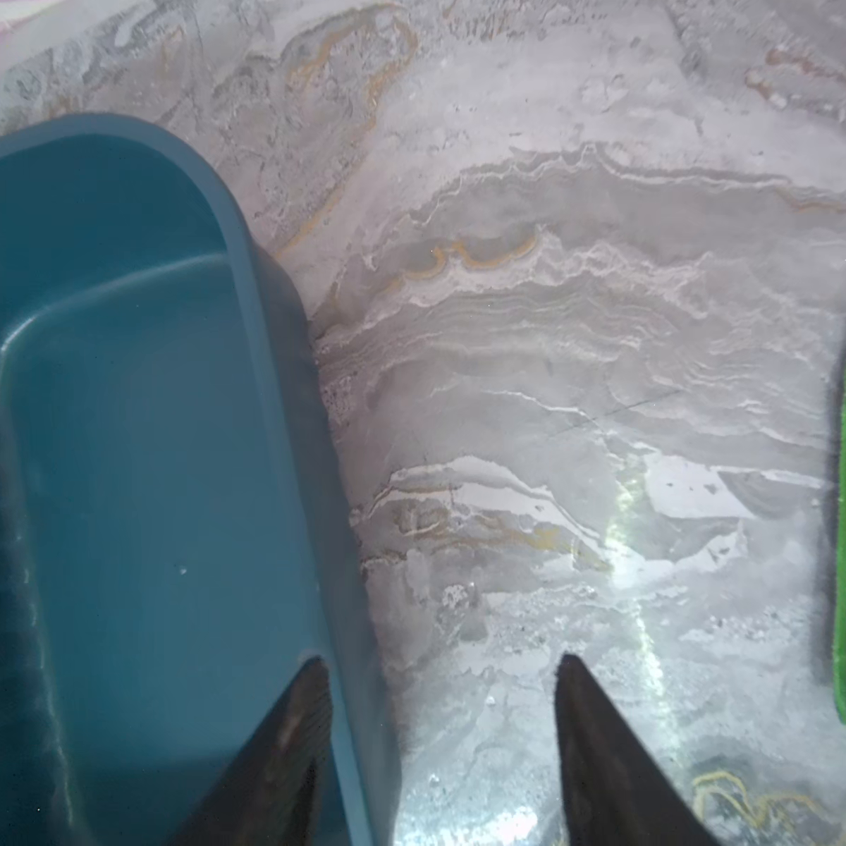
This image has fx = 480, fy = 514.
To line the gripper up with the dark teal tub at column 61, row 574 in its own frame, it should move 5.9 in left and 2.1 in down.
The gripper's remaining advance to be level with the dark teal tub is 3.2 in.
